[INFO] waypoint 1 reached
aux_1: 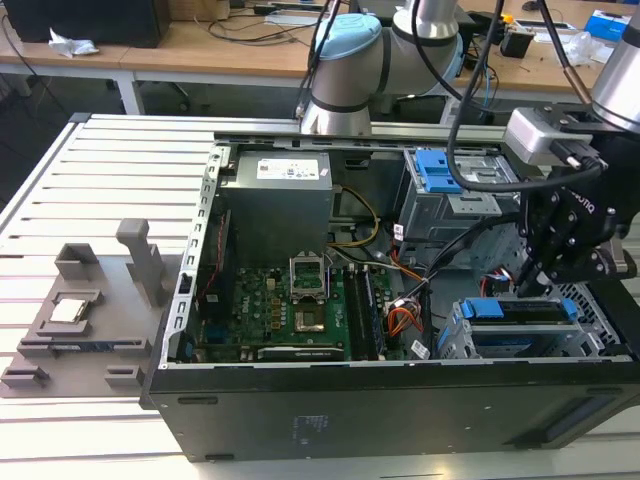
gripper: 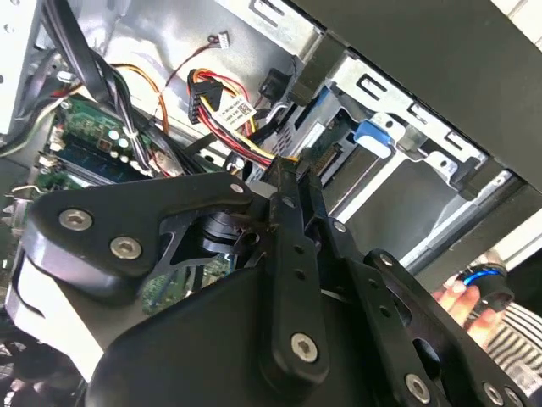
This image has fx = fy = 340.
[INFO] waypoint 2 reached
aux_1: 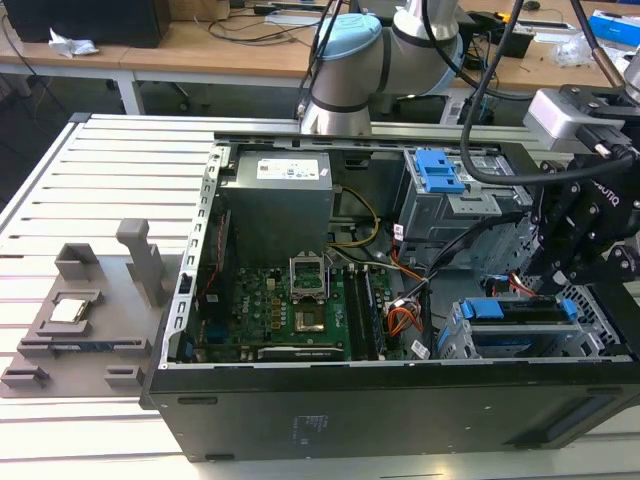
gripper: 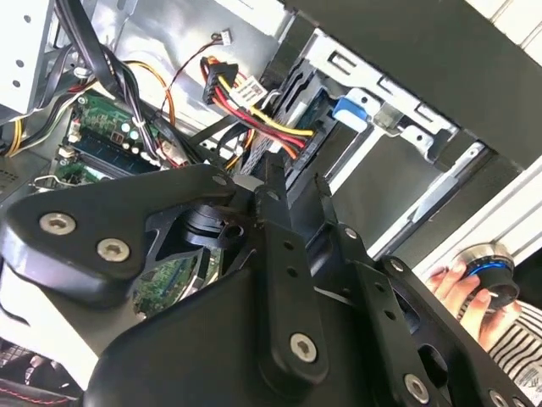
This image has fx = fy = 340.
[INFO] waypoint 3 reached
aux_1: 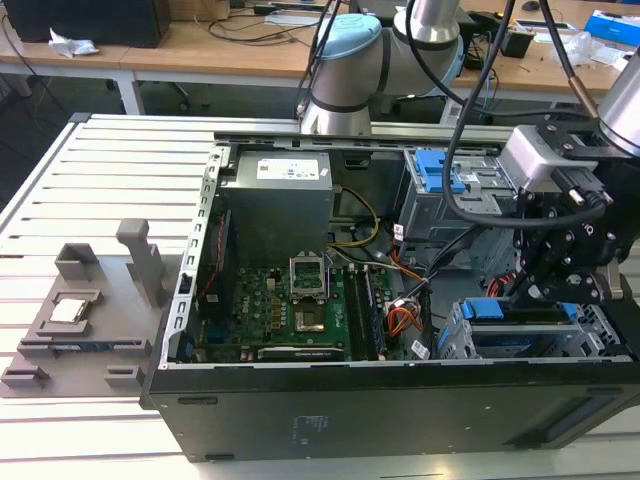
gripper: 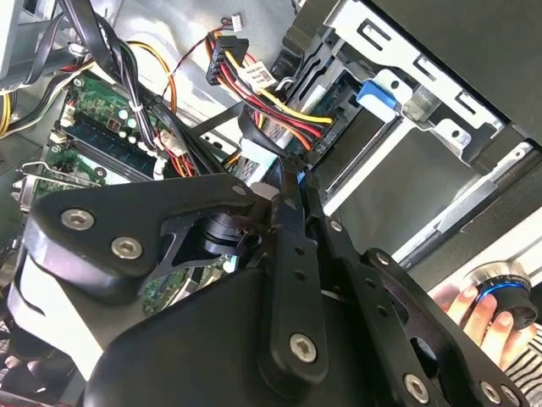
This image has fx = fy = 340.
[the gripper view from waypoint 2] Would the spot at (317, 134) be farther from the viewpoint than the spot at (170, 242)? yep
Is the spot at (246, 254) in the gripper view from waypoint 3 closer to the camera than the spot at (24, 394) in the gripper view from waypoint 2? yep
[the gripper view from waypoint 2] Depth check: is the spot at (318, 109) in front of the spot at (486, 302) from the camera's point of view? yep
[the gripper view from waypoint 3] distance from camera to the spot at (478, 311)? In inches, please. 14.2 inches
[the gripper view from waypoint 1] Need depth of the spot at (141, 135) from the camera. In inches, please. 9.7 inches
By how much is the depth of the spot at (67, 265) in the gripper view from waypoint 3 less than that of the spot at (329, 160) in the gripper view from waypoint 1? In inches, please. 3.8 inches
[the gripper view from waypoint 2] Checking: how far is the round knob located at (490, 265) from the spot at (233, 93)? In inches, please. 14.9 inches
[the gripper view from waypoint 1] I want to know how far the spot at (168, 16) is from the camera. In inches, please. 10.1 inches
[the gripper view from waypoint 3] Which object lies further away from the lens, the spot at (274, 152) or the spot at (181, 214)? the spot at (274, 152)
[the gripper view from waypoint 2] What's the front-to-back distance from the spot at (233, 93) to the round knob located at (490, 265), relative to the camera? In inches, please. 8.6 inches
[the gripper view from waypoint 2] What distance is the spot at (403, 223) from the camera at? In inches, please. 7.3 inches
